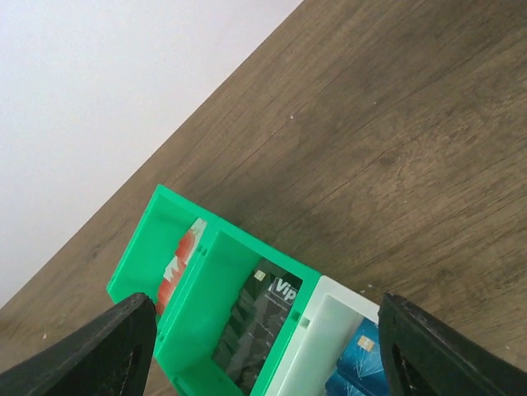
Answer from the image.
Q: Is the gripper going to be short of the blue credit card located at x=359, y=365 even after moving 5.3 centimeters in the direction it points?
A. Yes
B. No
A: A
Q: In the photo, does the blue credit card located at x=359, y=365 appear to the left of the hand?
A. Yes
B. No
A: B
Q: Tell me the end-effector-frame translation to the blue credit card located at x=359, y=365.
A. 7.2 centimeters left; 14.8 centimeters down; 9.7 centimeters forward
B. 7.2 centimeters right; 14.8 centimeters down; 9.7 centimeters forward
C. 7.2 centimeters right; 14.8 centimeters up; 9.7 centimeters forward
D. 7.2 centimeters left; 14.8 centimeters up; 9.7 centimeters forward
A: B
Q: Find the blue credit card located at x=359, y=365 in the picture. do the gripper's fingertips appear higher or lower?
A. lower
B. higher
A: B
